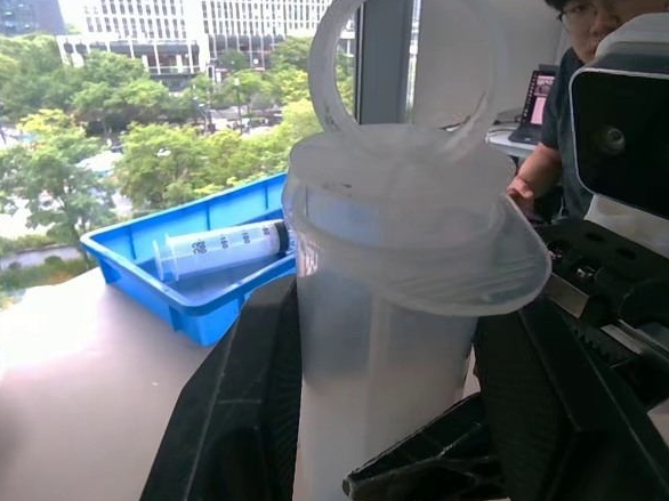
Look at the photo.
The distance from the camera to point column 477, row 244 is 0.079 meters.
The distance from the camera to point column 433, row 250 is 0.077 meters.
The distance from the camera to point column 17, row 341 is 0.446 meters.
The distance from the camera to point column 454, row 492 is 0.090 meters.
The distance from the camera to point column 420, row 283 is 0.076 meters.
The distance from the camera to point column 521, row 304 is 0.077 meters.
